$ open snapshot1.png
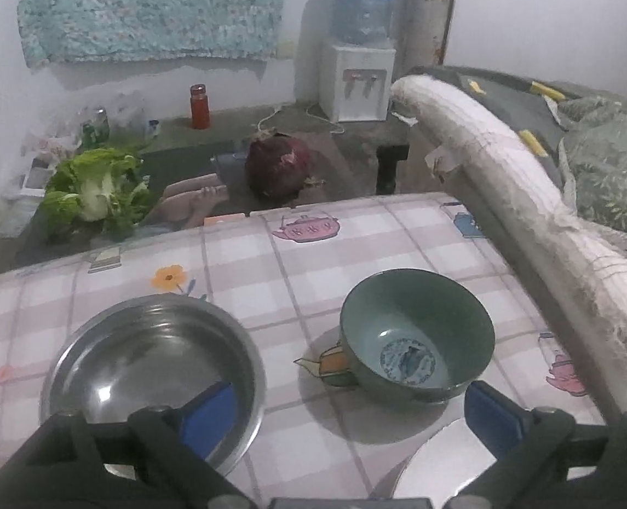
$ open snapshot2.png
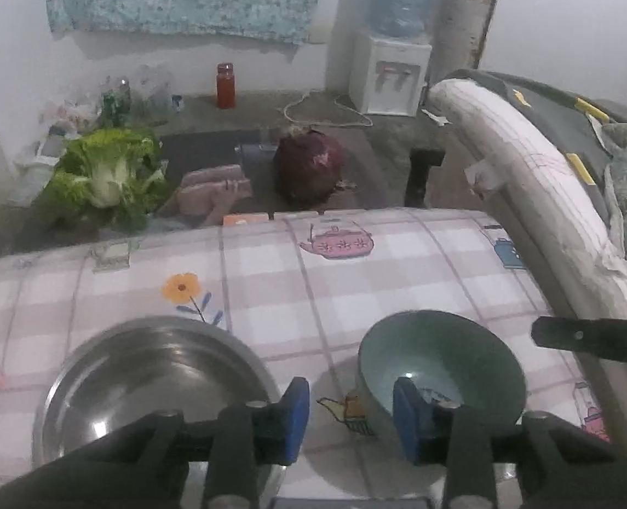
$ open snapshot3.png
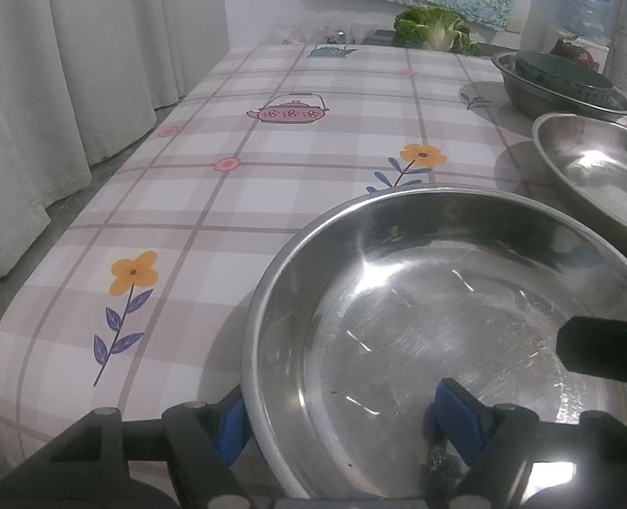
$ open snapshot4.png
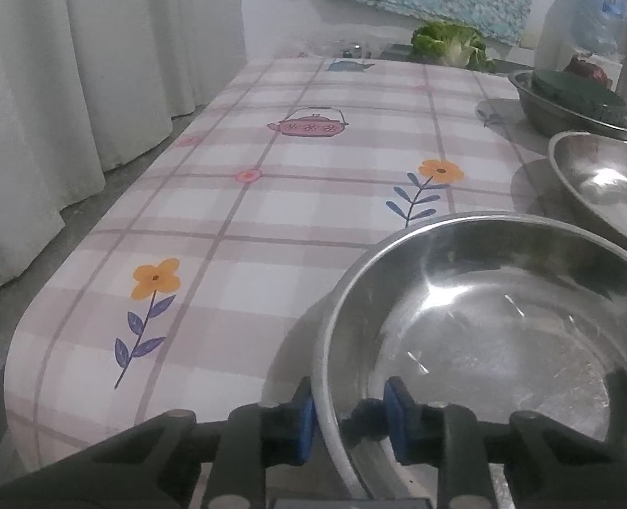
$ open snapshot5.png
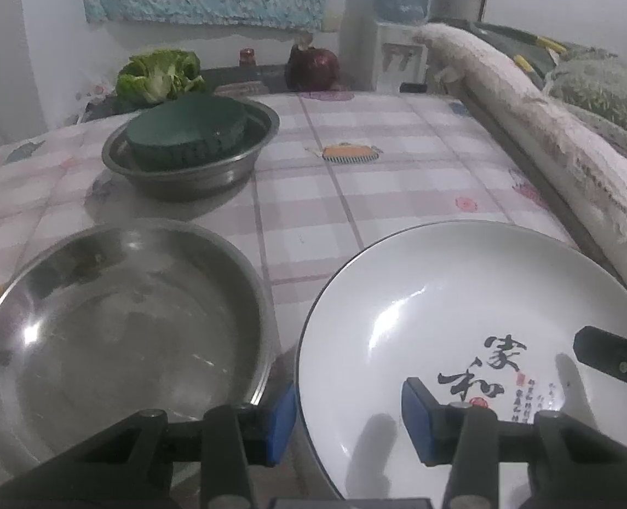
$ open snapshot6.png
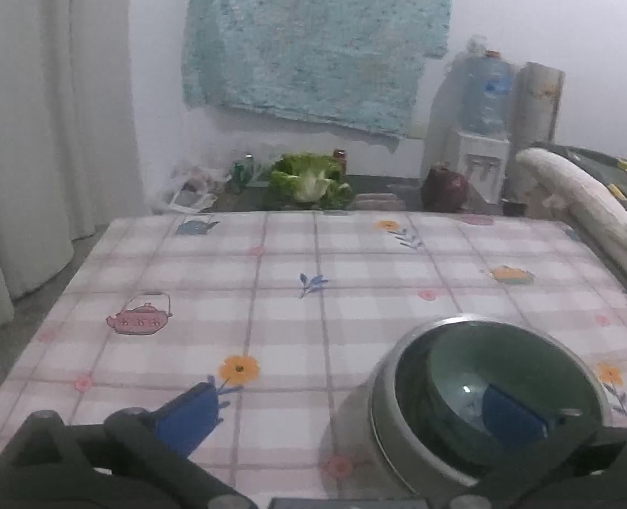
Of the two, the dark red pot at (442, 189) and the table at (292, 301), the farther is the dark red pot.
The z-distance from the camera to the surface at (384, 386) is 25.1 cm.
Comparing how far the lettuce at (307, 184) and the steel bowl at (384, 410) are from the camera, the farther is the lettuce.
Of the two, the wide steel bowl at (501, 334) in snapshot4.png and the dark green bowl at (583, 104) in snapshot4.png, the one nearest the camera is the wide steel bowl.
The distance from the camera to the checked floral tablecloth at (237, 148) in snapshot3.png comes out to 32.3 cm.
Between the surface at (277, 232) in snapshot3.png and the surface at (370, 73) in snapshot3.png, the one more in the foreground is the surface at (277, 232) in snapshot3.png.
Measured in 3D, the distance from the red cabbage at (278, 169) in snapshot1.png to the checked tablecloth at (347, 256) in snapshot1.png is 18.7 cm.
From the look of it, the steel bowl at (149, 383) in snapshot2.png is 26.7 cm from the camera.
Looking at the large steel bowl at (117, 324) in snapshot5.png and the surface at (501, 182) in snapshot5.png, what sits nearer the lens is the large steel bowl at (117, 324) in snapshot5.png.
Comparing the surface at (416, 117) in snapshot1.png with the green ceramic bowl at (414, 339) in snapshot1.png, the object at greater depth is the surface at (416, 117) in snapshot1.png.
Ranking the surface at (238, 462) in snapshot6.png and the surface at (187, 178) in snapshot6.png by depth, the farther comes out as the surface at (187, 178) in snapshot6.png.
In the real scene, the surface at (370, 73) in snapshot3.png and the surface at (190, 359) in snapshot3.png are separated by 40.3 cm, point to point.
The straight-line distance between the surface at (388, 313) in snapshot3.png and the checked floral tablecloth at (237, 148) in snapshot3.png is 20.6 cm.
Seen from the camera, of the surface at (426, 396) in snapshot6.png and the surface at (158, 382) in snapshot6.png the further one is the surface at (158, 382) in snapshot6.png.
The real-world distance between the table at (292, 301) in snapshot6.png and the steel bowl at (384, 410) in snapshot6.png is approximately 21.4 cm.
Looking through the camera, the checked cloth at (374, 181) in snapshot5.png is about 38.2 cm away.
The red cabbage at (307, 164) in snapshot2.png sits 49.8 cm from the camera.
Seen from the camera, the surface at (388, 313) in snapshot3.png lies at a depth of 17.8 cm.
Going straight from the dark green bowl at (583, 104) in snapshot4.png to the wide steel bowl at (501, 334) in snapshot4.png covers 29.1 cm.
